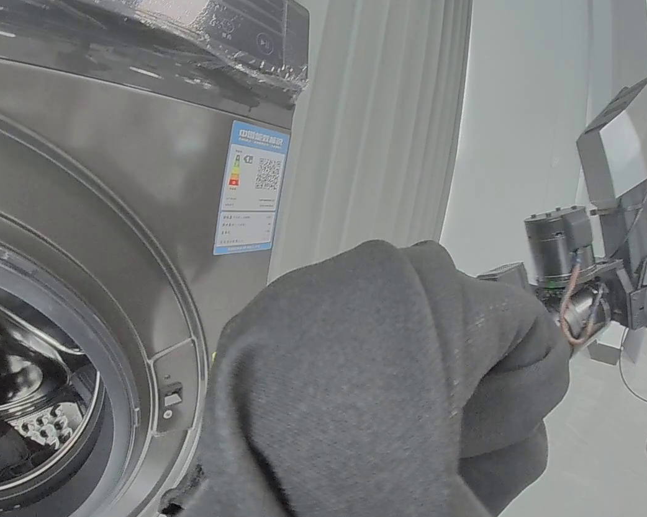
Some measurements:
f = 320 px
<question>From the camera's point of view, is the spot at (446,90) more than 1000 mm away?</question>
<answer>yes</answer>
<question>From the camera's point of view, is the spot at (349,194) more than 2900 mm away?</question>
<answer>no</answer>
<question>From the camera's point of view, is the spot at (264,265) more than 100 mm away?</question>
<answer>yes</answer>
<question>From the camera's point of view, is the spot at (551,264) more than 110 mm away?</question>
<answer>yes</answer>
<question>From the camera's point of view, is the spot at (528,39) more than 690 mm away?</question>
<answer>yes</answer>
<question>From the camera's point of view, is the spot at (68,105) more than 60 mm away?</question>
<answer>yes</answer>
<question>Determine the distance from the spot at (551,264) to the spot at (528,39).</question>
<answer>approx. 2449 mm</answer>
